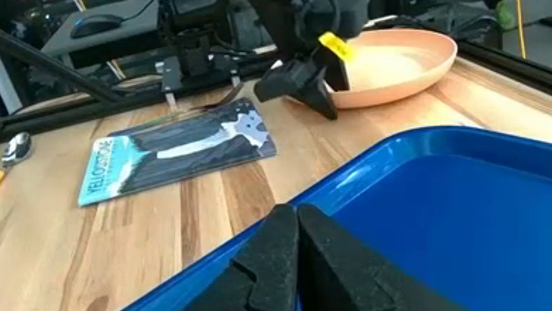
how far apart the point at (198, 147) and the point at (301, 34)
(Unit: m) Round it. 0.18 m
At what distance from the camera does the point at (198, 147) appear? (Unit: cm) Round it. 54 cm
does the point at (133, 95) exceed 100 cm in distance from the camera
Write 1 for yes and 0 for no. 0
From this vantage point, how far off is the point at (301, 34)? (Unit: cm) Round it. 49 cm
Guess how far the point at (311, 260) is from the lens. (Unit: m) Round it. 0.08 m
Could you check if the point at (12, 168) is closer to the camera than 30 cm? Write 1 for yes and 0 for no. 0
